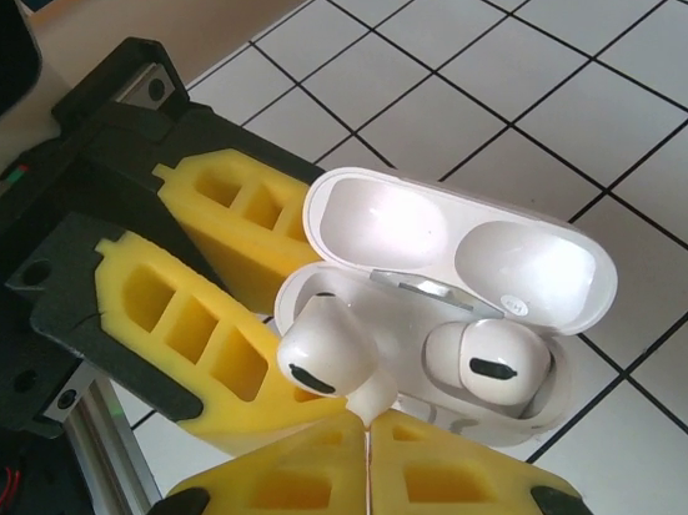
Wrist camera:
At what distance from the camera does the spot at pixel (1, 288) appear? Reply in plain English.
The range from the camera to the spot at pixel (1, 288) is 10.6 centimetres.

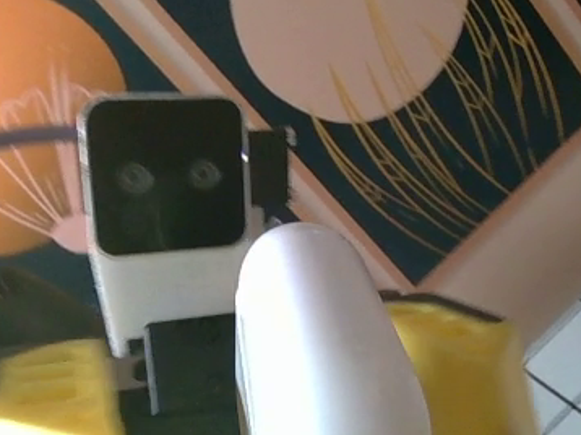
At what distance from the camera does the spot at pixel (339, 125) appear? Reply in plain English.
The range from the camera to the spot at pixel (339, 125) is 69.2 centimetres.

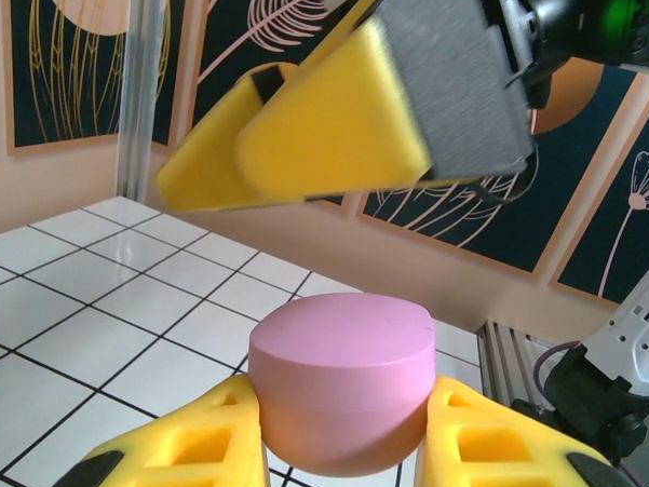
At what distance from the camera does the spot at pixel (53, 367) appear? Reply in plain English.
The range from the camera to the spot at pixel (53, 367) is 41.9 centimetres.

